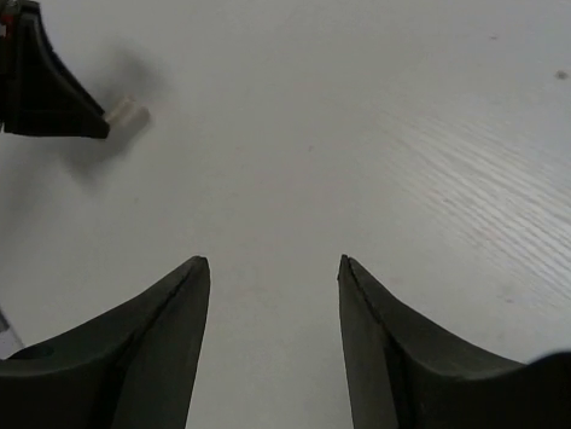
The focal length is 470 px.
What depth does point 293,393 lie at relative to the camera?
1.173 feet

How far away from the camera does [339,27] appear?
400 mm

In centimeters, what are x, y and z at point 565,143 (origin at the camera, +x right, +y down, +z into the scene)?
(18.5, -4.7, 30.6)

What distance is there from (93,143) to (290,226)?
259 mm

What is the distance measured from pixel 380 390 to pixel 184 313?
5.4 centimetres

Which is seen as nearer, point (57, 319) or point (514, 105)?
point (514, 105)

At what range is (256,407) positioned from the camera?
14.51 inches

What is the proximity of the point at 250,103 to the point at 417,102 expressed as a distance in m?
0.15

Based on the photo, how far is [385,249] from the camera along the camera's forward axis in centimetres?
34.7

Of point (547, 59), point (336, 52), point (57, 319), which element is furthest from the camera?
point (57, 319)

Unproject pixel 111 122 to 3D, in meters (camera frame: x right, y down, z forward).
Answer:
(-0.177, -0.094, 0.483)

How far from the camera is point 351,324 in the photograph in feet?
0.39

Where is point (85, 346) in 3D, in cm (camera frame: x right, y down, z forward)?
(-3.3, 2.2, 7.9)

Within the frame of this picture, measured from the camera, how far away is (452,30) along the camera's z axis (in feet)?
1.17

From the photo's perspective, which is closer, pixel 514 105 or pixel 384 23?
pixel 514 105

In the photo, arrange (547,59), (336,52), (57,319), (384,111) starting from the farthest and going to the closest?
(57,319)
(336,52)
(384,111)
(547,59)

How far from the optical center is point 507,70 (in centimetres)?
33.2

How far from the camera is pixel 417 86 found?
36.0cm

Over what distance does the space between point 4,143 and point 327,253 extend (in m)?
0.45

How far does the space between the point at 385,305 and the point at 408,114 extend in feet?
0.93

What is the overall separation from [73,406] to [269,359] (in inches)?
12.85

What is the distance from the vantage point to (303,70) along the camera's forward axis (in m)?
0.41
